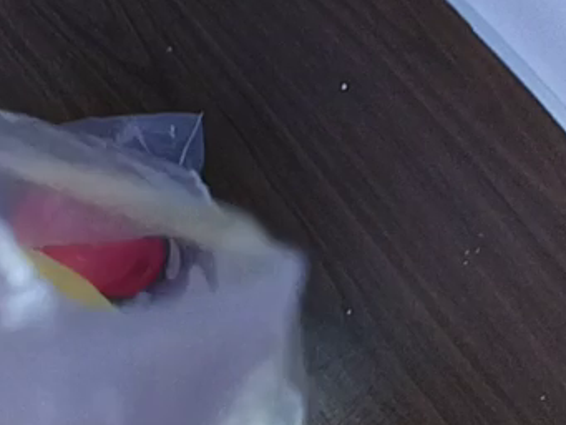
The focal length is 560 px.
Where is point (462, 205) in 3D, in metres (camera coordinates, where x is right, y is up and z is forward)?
(0.122, 0.005, 0.371)

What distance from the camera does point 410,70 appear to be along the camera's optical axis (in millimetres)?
401

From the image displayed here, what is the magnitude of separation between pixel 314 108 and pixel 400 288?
0.428 feet

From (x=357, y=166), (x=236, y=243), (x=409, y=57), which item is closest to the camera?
(x=236, y=243)

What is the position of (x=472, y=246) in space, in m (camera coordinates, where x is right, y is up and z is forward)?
(0.127, -0.023, 0.363)

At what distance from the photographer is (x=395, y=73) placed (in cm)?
39.7

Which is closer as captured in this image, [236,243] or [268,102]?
[236,243]

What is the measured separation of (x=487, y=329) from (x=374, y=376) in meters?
0.084

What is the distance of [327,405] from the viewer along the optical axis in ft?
1.025

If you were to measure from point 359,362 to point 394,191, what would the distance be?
11.3cm

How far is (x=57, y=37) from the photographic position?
1.170 feet

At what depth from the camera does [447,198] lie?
0.371 meters

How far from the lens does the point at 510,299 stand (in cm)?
35.6

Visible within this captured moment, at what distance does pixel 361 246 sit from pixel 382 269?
20mm

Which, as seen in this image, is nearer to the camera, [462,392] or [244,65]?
[462,392]

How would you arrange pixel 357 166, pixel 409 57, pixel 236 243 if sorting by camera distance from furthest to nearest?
pixel 409 57 → pixel 357 166 → pixel 236 243

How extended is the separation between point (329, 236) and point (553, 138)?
20.8cm

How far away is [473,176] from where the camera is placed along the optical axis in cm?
38.1

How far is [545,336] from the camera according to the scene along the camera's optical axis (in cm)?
35.2

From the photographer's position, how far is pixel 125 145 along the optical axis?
0.339 meters

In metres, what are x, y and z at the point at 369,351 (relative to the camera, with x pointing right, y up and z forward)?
(0.052, -0.082, 0.328)

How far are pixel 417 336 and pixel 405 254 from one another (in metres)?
0.052
